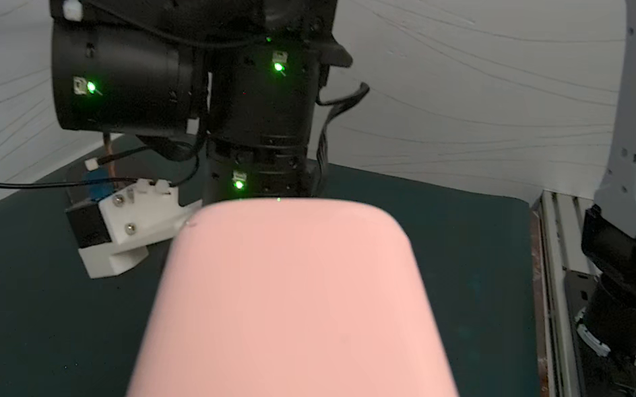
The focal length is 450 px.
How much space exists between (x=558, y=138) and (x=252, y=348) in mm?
730

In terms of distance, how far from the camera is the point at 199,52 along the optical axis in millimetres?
198

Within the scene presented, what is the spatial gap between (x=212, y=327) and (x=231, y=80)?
15.0cm

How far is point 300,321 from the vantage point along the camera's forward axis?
76mm

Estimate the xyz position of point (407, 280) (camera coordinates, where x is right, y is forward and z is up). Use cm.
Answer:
(1.7, 8.8, -1.5)

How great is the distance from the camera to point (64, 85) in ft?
0.584

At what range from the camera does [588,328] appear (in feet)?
1.473

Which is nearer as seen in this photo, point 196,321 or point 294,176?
point 196,321

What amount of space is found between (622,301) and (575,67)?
1.170 ft

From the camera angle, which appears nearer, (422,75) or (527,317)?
(527,317)

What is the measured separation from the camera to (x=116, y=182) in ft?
0.869

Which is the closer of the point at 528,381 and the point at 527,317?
the point at 528,381

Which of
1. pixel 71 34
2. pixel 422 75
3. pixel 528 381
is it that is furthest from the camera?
pixel 422 75

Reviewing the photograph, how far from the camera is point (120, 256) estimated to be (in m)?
0.264

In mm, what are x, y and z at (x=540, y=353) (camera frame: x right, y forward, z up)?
(217, 451, -143)

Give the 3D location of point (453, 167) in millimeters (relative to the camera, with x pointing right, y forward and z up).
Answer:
(222, 764, 47)

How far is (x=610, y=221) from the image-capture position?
39.8cm

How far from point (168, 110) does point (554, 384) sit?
0.421 meters

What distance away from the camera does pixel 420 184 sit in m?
0.723

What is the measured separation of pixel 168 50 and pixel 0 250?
1.572 feet

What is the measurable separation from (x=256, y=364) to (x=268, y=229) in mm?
30

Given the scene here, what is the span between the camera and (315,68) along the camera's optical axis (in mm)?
218

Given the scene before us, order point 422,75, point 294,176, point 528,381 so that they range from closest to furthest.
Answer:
point 294,176 → point 528,381 → point 422,75
